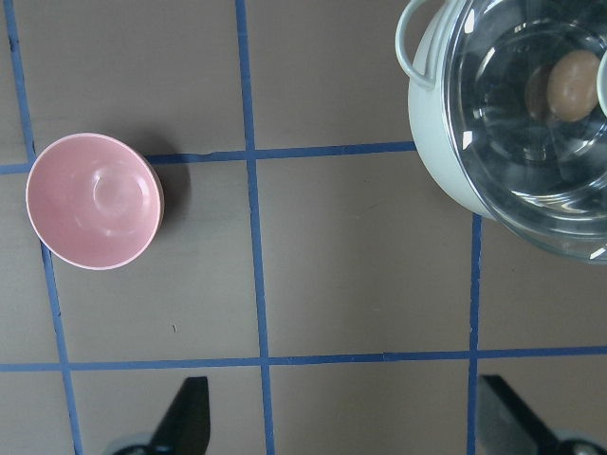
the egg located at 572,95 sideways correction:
Right 214 mm.
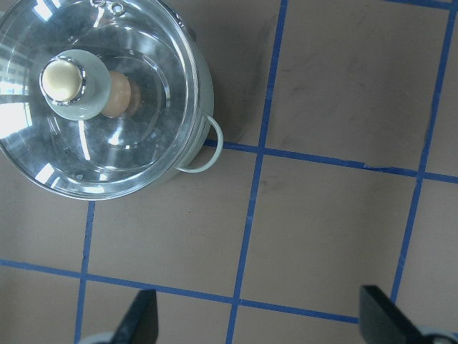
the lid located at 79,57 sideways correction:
Left 155 mm.
